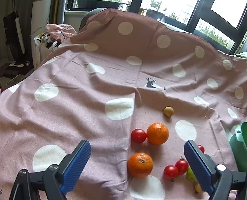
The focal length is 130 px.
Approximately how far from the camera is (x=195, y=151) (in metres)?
0.079

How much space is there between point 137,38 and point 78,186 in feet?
1.869

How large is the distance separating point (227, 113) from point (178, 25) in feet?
3.435

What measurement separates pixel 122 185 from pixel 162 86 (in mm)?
347

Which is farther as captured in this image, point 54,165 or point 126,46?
point 126,46

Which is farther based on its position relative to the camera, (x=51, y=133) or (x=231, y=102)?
(x=231, y=102)

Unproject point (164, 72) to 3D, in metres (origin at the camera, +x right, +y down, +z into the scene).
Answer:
(0.161, -0.111, 0.469)

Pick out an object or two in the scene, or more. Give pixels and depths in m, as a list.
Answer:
- small brown fruit (168, 112): 0.305 m
- pink dotted cloth (97, 129): 0.235 m

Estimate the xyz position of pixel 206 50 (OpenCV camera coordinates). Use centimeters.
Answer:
(42.5, -27.2, 52.1)

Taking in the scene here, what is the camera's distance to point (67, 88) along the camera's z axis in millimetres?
301

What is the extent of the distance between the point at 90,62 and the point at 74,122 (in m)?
0.256

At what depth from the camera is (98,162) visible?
0.183 meters

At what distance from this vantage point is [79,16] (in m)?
0.896

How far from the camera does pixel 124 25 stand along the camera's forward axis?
1.685ft

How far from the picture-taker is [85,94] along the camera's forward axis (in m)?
0.291

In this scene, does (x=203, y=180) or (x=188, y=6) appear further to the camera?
(x=188, y=6)

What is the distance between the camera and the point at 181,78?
471 millimetres

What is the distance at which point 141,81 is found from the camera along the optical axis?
40.6 cm
